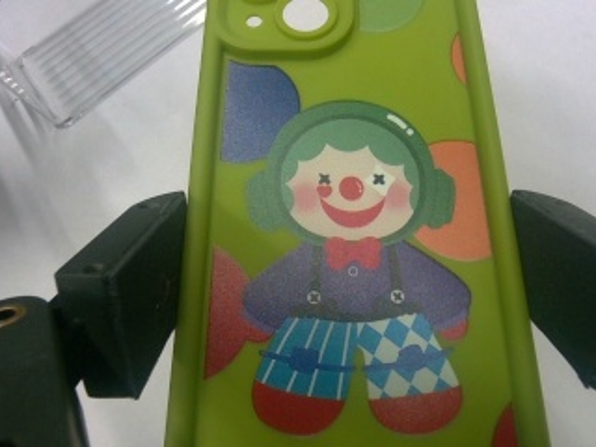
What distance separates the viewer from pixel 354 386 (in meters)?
0.07

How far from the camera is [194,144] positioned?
0.09 m

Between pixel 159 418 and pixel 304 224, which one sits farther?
pixel 159 418

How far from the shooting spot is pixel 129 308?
0.07m

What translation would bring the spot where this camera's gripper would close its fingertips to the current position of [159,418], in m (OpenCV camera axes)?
(-0.069, 0.071, 0.051)

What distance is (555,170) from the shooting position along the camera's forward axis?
162mm

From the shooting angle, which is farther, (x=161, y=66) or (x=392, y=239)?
(x=161, y=66)

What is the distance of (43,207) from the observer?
232 millimetres

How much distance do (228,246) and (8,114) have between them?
0.897 ft

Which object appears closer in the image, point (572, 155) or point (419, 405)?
point (419, 405)

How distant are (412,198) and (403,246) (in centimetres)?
1.1

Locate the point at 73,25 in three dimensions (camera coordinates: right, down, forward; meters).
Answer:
(-0.162, -0.143, 0.298)

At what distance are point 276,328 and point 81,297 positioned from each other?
3.4 centimetres

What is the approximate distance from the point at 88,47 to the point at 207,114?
0.24 metres

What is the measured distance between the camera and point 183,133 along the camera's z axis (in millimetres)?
227

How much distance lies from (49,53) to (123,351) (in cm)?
30.4

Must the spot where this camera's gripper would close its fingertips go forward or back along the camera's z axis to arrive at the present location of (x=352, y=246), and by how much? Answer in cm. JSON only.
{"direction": "back", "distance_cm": 2.9}

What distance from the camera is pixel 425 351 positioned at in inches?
2.96

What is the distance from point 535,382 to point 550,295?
0.02 m

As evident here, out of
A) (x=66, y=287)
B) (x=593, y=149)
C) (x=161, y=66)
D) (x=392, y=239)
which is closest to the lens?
(x=66, y=287)

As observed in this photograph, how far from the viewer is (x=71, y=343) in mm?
65

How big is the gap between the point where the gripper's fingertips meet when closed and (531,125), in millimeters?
119

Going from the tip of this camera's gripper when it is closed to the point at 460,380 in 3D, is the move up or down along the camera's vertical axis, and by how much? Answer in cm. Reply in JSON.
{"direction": "down", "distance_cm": 2.3}

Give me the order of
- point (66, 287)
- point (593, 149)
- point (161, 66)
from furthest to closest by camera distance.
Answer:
point (161, 66)
point (593, 149)
point (66, 287)

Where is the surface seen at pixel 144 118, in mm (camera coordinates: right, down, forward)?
(-90, -62, 241)

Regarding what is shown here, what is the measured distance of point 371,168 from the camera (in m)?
0.09

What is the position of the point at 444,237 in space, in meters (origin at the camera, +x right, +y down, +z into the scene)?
(0.030, 0.003, 0.082)
